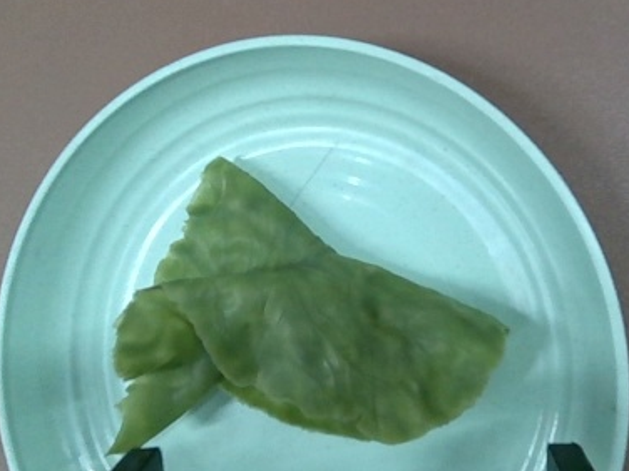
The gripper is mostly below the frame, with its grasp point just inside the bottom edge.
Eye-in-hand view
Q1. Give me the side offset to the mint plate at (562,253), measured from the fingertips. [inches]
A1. About 2.2 in to the right.

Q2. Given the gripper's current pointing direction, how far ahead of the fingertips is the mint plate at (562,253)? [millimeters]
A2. The mint plate at (562,253) is 18 mm ahead.

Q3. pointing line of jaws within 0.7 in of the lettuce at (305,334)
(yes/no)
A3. No

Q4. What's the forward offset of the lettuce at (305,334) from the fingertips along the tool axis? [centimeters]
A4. 1.4 cm forward.

